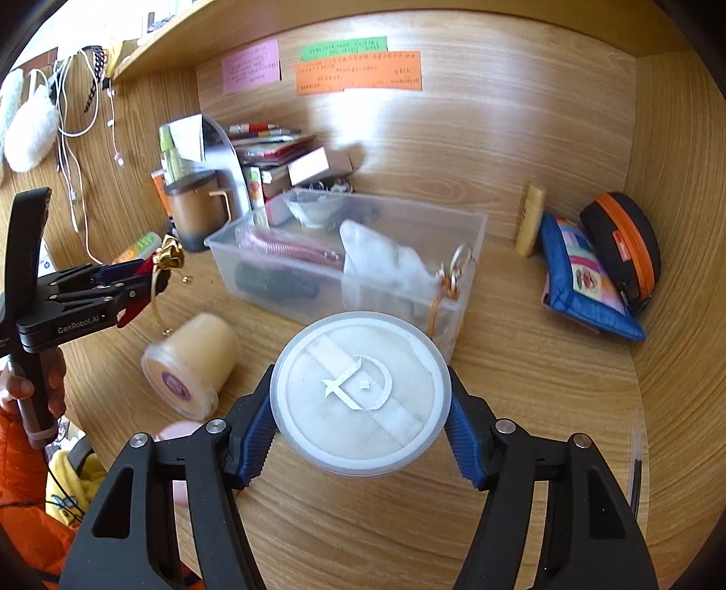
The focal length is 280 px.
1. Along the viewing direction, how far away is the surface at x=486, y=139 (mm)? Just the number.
308
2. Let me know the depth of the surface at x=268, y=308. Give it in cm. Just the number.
27.8
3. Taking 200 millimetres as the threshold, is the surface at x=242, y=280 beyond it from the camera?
yes
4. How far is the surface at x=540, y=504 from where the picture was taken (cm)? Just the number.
11.9
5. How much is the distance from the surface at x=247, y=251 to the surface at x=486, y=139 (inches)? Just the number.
13.2
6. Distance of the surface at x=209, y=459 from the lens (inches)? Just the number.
2.3
